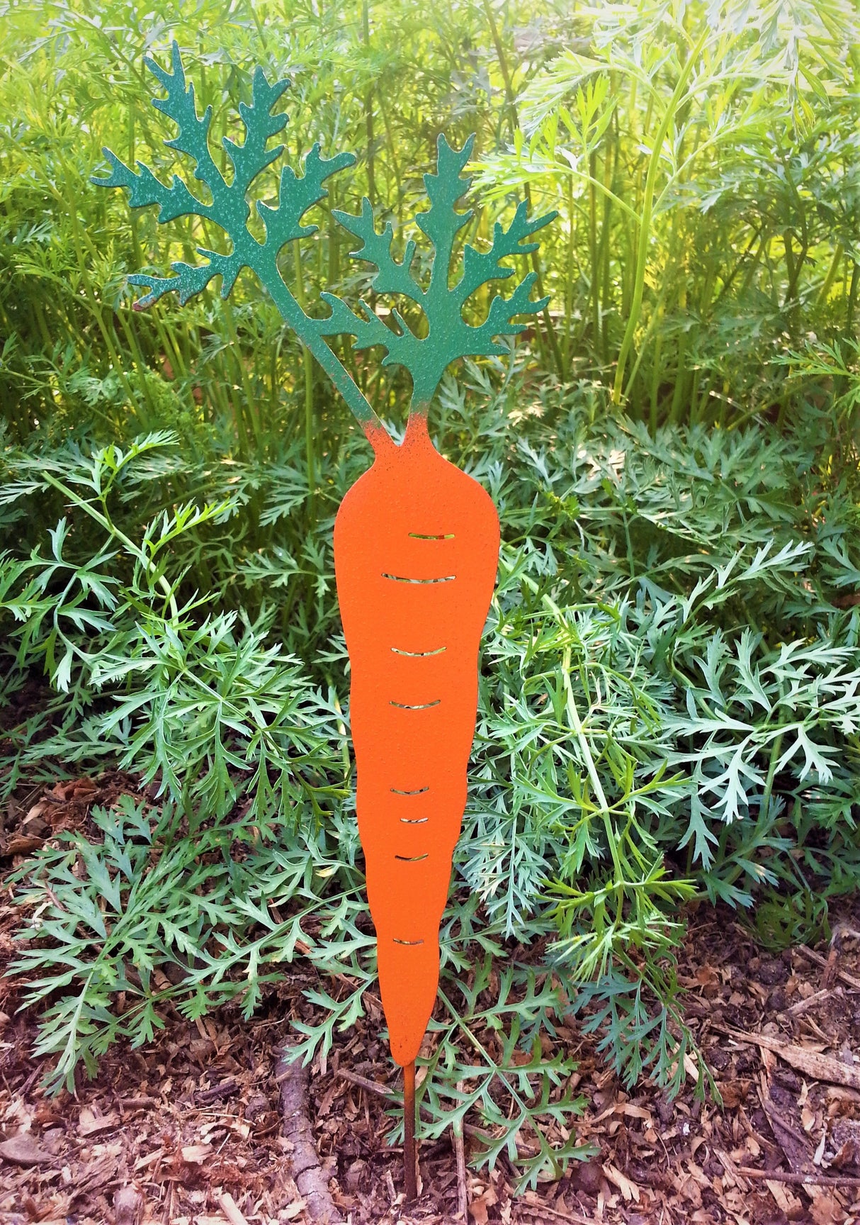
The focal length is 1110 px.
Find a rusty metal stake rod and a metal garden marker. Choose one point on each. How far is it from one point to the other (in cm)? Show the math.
Rusty metal stake rod: at (409, 1134), depth ≈ 43.4 cm
Metal garden marker: at (383, 515), depth ≈ 37.9 cm
Gap in the image plane ≈ 23.8 cm
Depth gap = 43.4 − 37.9 = 5.5 cm
Straight-line distance = √(gap in the image plane² + depth gap²) = √(23.8² + 5.5²) = 24.4 cm
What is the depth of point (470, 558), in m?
0.388
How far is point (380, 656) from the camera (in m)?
0.395
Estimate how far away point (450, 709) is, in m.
0.403
